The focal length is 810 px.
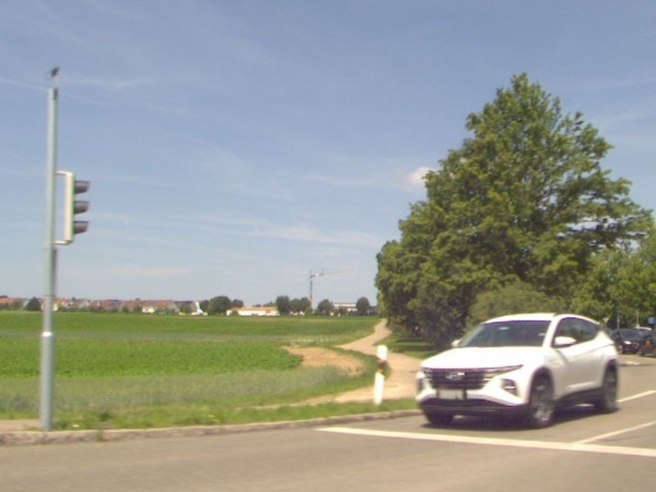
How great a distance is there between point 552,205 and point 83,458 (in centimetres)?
2774

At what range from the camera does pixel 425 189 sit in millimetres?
34392

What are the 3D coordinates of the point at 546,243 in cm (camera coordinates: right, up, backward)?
(826, 8, -2979)

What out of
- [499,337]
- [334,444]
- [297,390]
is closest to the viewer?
[334,444]

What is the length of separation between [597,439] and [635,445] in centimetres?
73

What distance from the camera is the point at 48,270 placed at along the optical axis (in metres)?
10.7

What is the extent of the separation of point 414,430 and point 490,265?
18.8 m

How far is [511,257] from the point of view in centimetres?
2988

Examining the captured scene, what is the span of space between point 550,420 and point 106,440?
19.7ft

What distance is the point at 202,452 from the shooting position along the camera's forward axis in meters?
9.27

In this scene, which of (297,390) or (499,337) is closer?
(499,337)

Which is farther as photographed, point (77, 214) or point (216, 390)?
point (216, 390)

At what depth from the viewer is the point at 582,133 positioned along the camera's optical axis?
30879 millimetres

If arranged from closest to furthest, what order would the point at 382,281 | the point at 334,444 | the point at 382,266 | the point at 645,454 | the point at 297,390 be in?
the point at 645,454
the point at 334,444
the point at 297,390
the point at 382,281
the point at 382,266

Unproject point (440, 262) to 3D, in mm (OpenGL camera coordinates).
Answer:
(4276, -611, -29959)

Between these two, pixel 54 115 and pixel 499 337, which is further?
pixel 499 337

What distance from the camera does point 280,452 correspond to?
30.3 ft

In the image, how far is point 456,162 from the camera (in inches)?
1256

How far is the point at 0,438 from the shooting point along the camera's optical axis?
9695 mm

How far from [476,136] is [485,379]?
839 inches

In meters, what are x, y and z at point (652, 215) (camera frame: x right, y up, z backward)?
(12.82, 1.17, -31.03)

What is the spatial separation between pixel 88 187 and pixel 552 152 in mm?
22805

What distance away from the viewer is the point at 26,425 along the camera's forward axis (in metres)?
12.0
